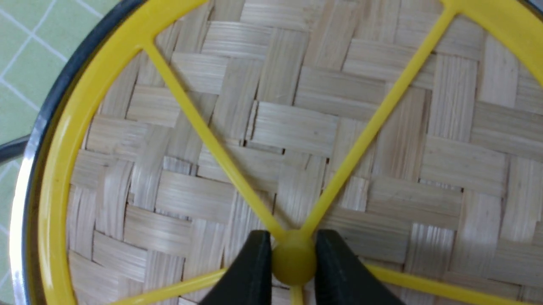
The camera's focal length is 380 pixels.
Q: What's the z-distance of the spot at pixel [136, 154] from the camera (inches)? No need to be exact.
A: approximately 5 inches
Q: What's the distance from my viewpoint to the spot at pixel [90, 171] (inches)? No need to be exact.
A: approximately 6 inches
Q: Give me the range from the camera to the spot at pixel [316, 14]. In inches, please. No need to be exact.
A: approximately 5 inches
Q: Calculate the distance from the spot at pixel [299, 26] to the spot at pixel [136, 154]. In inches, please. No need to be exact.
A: approximately 3 inches
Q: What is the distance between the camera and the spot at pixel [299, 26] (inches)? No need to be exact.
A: approximately 5 inches
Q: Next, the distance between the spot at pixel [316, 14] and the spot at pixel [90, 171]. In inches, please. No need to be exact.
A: approximately 4 inches
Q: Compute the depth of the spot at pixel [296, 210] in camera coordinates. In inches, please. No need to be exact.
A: approximately 5 inches
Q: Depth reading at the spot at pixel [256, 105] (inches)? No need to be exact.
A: approximately 5 inches
